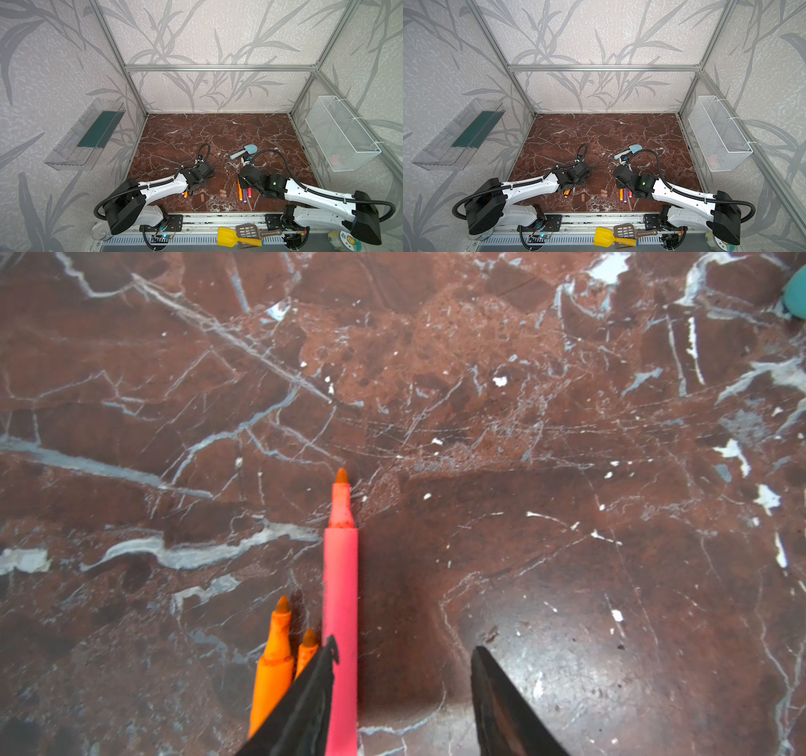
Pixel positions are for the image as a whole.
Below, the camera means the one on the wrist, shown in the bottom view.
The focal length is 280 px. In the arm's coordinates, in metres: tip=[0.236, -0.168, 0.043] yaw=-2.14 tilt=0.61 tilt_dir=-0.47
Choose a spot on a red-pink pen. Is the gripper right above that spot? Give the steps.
Red-pink pen: pixel (340, 584)
Where the gripper would land: (403, 632)
Offset right in the picture ~ -0.028 m
Offset up in the picture ~ 0.022 m
Picture right, in the arm's axes = (cos(yaw), sin(yaw)) = (cos(-2.14), sin(-2.14)) = (-0.539, -0.842)
Picture up, in the arm's axes = (-sin(yaw), cos(yaw)) = (0.842, -0.539)
Move = offset right * picture right + offset up * picture up = -0.028 * (-0.539, -0.842) + 0.022 * (0.842, -0.539) = (0.034, 0.012) m
Target = tip + move = (0.236, -0.168) + (0.034, 0.012) = (0.270, -0.156) m
Distance to move = sqrt(0.034**2 + 0.012**2) = 0.036 m
Lined up (within 0.02 m)? 0.036 >= 0.02, so no
